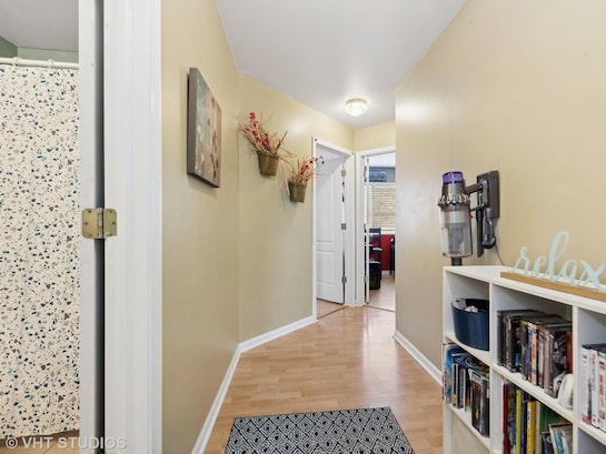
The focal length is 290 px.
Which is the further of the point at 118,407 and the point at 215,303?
the point at 215,303

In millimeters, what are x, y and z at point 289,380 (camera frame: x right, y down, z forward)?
(-88, 1115, 2099)

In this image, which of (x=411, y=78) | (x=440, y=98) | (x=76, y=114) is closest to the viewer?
(x=76, y=114)

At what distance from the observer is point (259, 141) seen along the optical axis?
264 cm

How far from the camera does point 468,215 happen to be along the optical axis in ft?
4.70

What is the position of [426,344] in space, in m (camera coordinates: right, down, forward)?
(0.98, 0.93, 2.20)

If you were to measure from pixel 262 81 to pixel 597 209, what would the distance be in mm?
2670

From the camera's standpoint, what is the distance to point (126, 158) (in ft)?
3.12

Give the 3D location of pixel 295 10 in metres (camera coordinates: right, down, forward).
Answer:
(-0.04, -1.38, 1.87)

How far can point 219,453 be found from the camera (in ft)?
4.75

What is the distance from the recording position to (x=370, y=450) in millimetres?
1407

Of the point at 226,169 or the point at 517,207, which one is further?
the point at 226,169

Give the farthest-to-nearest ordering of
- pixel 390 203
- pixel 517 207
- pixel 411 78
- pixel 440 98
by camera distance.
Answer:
1. pixel 390 203
2. pixel 411 78
3. pixel 440 98
4. pixel 517 207

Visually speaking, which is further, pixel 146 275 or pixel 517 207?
pixel 517 207

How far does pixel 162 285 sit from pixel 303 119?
2.67 meters

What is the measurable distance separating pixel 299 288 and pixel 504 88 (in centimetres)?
251

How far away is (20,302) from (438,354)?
2476 mm

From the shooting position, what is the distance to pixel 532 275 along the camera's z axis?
3.13ft

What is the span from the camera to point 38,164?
1545 mm

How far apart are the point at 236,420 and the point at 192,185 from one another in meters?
1.34

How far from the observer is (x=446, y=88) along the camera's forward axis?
6.42ft

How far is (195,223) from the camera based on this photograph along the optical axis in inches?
57.2

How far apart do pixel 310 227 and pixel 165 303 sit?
7.76 ft
